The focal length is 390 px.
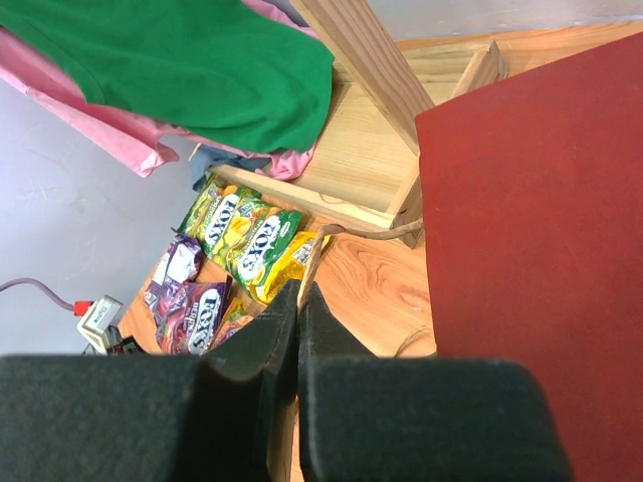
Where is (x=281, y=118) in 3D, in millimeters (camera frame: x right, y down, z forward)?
(-58, -189, 617)

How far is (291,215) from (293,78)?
0.241m

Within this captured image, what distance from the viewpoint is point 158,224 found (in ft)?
2.797

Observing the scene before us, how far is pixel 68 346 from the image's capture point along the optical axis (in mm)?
835

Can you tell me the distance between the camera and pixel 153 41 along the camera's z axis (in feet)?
1.919

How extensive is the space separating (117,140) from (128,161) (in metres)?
0.040

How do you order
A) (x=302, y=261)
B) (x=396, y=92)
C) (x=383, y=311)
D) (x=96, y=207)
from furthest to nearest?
(x=96, y=207), (x=302, y=261), (x=383, y=311), (x=396, y=92)

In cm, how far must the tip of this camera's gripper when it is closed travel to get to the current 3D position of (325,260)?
35.9

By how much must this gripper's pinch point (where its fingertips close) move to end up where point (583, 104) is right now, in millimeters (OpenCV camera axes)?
(148, -91, 58)

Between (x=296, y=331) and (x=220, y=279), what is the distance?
56.4 cm

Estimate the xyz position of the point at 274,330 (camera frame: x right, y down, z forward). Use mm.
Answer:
(-10, 22, 94)

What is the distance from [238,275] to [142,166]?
9.18 inches

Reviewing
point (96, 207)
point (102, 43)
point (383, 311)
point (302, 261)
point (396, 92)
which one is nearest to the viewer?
point (396, 92)

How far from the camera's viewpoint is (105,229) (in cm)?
79.5

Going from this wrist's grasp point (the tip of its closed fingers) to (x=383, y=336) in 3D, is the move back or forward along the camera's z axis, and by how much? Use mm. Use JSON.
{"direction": "forward", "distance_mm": 256}

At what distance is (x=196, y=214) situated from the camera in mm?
747

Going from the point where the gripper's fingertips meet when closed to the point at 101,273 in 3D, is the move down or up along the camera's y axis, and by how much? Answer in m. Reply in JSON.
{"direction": "down", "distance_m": 0.055}

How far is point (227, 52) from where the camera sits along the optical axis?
24.89 inches

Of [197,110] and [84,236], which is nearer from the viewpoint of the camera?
[197,110]

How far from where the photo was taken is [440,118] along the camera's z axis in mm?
253

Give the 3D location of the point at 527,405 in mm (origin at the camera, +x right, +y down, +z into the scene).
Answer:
(17, 13, 31)

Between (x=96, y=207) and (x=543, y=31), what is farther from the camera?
(x=96, y=207)

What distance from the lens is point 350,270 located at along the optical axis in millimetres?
474

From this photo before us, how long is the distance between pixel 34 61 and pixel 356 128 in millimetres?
434

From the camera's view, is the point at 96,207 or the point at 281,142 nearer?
the point at 281,142

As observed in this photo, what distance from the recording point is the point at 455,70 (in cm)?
47.2

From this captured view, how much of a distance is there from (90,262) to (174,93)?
1.399 feet
